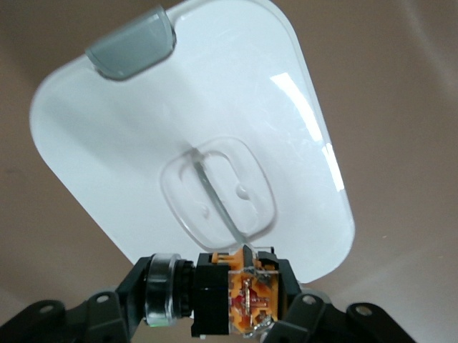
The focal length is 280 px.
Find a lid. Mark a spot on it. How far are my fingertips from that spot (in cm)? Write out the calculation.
Where the fingertips would meet: pixel (213, 279), depth ≈ 16.4 cm
Lid: pixel (193, 155), depth ≈ 25.1 cm
Ahead = object depth - fingertip depth = 25.1 - 16.4 = 8.7 cm
Right of the fingertips ≈ -2.4 cm
Down from the fingertips ≈ -8.0 cm
Straight-line distance = sqrt(ahead^2 + right^2 + down^2) = sqrt(8.7^2 + (-2.4)^2 + (-8.0)^2) = 12.1 cm
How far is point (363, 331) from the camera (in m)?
0.094
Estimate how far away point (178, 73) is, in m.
0.215
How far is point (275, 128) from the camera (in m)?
0.249
